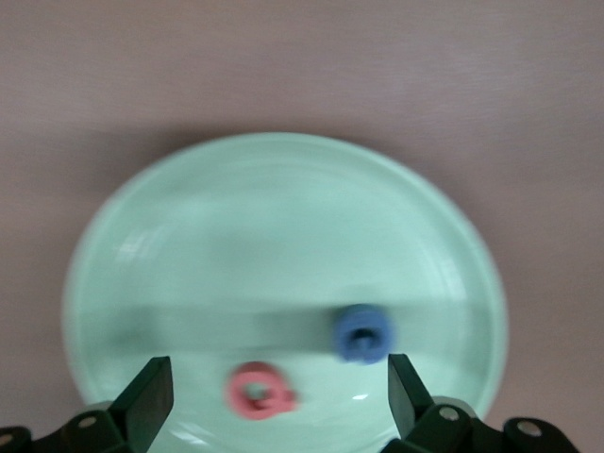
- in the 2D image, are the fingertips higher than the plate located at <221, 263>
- no
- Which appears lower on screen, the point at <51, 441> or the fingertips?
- the point at <51, 441>
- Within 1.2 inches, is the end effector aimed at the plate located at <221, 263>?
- no
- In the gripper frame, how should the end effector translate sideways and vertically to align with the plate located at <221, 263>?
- 1.2 inches to the left, then 1.6 inches up
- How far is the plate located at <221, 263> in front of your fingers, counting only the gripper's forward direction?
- roughly 0.8 inches
